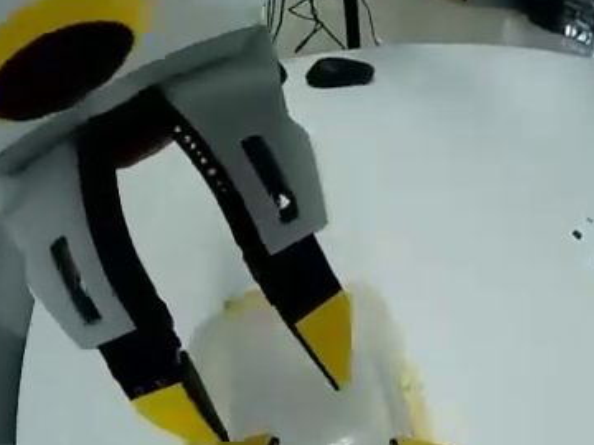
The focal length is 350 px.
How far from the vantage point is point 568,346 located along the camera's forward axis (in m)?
0.196

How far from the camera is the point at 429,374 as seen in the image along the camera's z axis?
0.209 metres

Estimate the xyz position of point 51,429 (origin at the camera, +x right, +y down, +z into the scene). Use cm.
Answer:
(-23.0, 17.4, 21.5)

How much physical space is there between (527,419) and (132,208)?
17.36 inches

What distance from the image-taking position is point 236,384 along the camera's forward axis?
0.228 m

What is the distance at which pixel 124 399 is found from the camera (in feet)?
0.754

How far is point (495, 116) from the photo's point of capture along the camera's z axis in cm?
40.3

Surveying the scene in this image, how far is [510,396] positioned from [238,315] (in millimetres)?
216

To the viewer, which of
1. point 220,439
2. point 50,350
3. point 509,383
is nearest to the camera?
point 220,439

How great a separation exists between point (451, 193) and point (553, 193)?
12.4cm

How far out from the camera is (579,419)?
157 mm

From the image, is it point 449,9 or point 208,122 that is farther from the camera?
point 449,9

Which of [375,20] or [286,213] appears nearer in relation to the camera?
[286,213]

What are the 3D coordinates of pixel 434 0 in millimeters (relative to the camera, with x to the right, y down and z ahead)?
(1728, -3063, 3712)

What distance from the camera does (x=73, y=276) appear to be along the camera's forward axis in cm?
8.9

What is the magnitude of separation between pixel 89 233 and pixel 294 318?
70mm

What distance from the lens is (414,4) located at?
3555 millimetres

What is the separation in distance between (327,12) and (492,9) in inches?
105.66

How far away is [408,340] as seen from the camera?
0.230 meters

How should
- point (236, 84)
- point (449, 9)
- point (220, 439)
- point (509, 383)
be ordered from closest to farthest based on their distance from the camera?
point (236, 84) → point (220, 439) → point (509, 383) → point (449, 9)

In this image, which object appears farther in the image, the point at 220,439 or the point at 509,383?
the point at 509,383

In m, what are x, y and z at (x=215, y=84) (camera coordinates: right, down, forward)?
(-0.022, -0.037, 0.086)

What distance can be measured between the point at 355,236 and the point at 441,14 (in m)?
4.107
